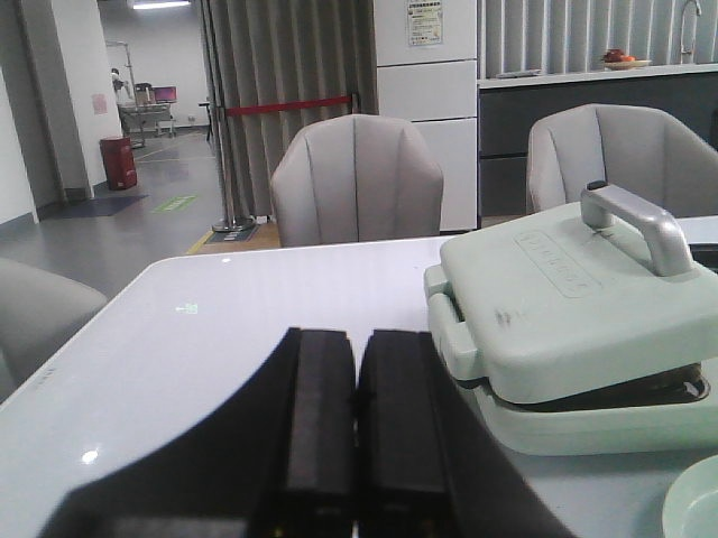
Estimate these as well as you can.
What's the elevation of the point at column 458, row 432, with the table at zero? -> 22.2 centimetres
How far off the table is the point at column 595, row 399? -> 6.5 centimetres
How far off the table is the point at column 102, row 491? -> 23.1 centimetres
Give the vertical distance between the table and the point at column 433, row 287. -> 8.3 centimetres
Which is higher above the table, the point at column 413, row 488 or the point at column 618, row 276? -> The point at column 413, row 488
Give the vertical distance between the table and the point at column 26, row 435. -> 0.0 centimetres
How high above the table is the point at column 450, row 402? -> 22.1 centimetres
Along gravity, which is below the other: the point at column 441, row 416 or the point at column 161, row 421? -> The point at column 161, row 421
